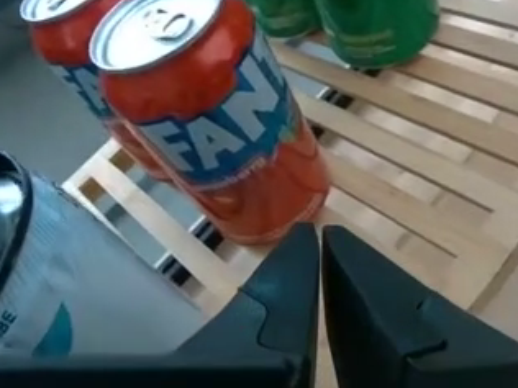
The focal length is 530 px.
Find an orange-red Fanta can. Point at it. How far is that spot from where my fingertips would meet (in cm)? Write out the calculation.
Where the fingertips would meet: pixel (319, 246), depth ≈ 11.0 cm
Orange-red Fanta can: pixel (194, 82), depth ≈ 18.0 cm
Forward = object depth - fingertip depth = 18.0 - 11.0 = 7.0 cm
Right of the fingertips ≈ -3.6 cm
Down from the fingertips ≈ -4.3 cm
Straight-line distance = sqrt(forward^2 + right^2 + down^2) = sqrt(7.0^2 + (-3.6)^2 + (-4.3)^2) = 9.0 cm
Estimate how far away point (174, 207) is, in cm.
31.7
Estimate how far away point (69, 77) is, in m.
0.247
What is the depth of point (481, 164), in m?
0.251
